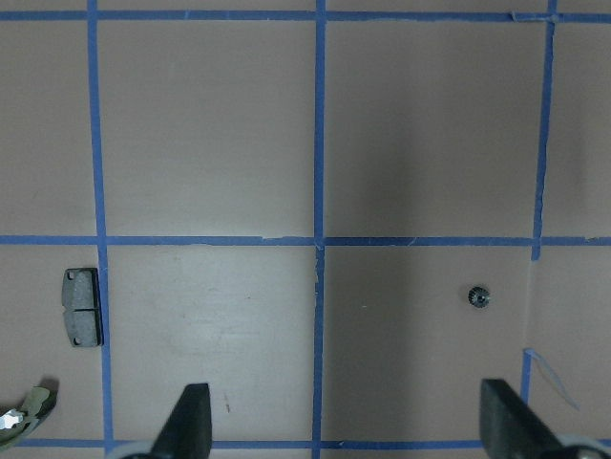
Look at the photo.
[request] How much distance separates the camera from pixel [215, 330] (meters)? Format: JSON
[reply] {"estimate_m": 0.497}
[request] Please report the distance between the lens and pixel [528, 137]. Answer in meters. Format: JSON
[reply] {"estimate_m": 0.475}
[request] Pixel [87, 142]: more than 0.2m from the lens or not? Format: JSON
[reply] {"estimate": true}
[request] What's the camera depth reading for pixel [179, 118] (meters)? Format: JSON
[reply] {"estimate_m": 0.467}
[request] distance from pixel [528, 137] to pixel [7, 51] (meters)? Format: JSON
[reply] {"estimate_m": 0.557}
[request] Estimate depth: pixel [68, 334]. Answer in meters. Format: JSON
[reply] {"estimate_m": 0.489}
[request] Looking at this photo, what's the depth of pixel [313, 158] (meters)? Format: JSON
[reply] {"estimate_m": 0.474}
[request] Estimate the distance that separates pixel [179, 118] and pixel [215, 330]. Answer in meters. Format: JSON
[reply] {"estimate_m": 0.235}
